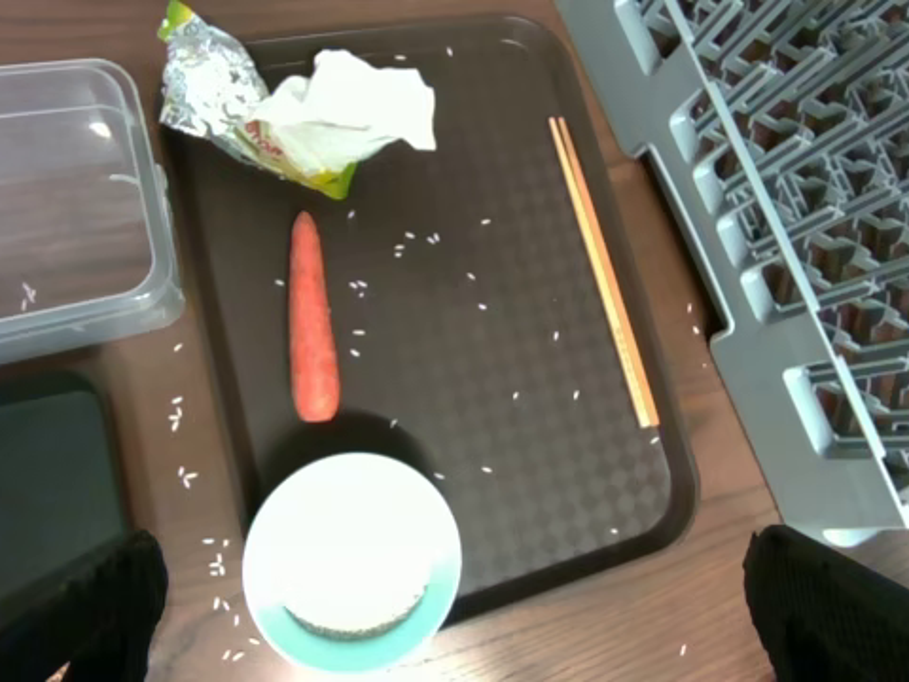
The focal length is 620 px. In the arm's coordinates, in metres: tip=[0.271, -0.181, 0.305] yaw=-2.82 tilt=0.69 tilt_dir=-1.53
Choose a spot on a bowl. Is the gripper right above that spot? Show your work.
Bowl: at (353, 512)
Spot straight below the gripper: (346, 493)
Error right in the picture: about 0.005 m
Error up in the picture: about -0.011 m
Picture right, in the arm's axes = (cos(yaw), sin(yaw)) = (cos(-2.82), sin(-2.82)) = (-0.949, -0.316)
Picture up, in the arm's axes = (-sin(yaw), cos(yaw)) = (0.316, -0.949)
Move = error right * picture right + error up * picture up = 0.005 * (-0.949, -0.316) + (-0.011) * (0.316, -0.949) = (-0.008, 0.009) m
Target = tip + move = (0.271, -0.181) + (-0.008, 0.009) = (0.263, -0.172) m
Length of the move = sqrt((-0.008)^2 + 0.009^2) = 0.012 m
Lined up (within 0.02 m)? 0.012 < 0.02, so yes
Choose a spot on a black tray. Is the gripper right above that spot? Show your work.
Black tray: at (580, 502)
Spot straight below the gripper: (346, 493)
Error right in the picture: about 0.160 m
Error up in the picture: about -0.008 m
Picture right, in the arm's axes = (cos(yaw), sin(yaw)) = (cos(-2.82), sin(-2.82)) = (-0.949, -0.316)
Picture up, in the arm's axes = (-sin(yaw), cos(yaw)) = (0.316, -0.949)
Move = error right * picture right + error up * picture up = 0.160 * (-0.949, -0.316) + (-0.008) * (0.316, -0.949) = (-0.154, -0.043) m
Target = tip + move = (0.271, -0.181) + (-0.154, -0.043) = (0.117, -0.224) m
Length of the move = sqrt((-0.154)^2 + (-0.043)^2) = 0.160 m
Lined up (within 0.02 m)? 0.160 >= 0.02, so no
